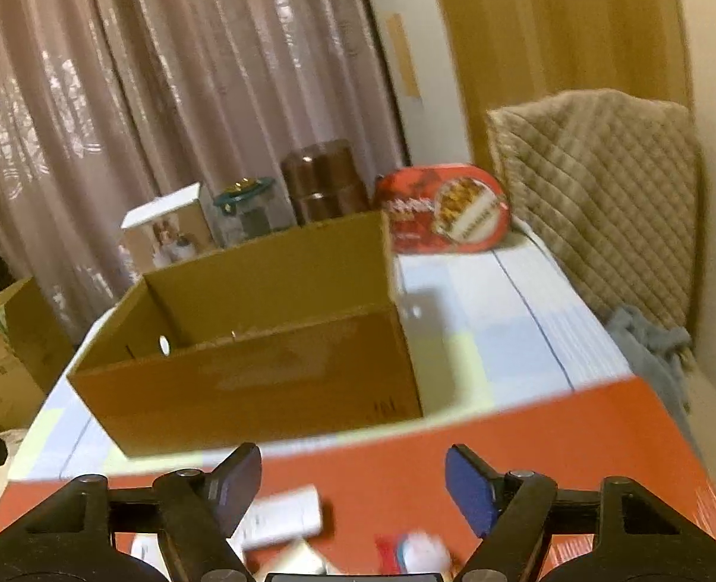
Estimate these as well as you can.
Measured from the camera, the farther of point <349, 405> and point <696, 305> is point <696, 305>.
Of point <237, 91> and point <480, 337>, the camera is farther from point <237, 91>.
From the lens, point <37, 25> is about 113.0 cm away.
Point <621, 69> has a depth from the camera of 63.6 cm.
